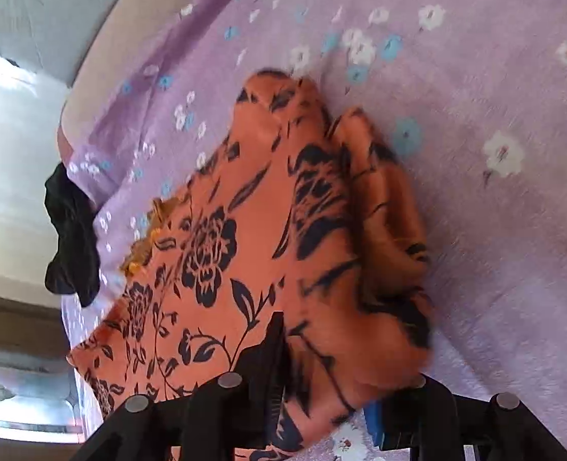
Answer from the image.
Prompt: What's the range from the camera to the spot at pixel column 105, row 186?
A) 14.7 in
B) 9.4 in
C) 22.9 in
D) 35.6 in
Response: C

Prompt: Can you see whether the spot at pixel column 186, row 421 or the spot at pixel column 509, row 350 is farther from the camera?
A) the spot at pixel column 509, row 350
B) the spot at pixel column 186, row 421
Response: A

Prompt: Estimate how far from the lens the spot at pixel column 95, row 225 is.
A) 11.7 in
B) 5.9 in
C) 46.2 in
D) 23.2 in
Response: D

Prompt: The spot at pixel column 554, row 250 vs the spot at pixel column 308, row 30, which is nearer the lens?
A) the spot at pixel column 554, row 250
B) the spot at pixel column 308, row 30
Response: A

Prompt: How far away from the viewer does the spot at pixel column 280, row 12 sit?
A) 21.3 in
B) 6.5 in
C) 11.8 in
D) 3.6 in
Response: C

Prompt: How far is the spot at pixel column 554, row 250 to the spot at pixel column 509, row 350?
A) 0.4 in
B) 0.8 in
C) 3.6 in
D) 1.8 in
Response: D

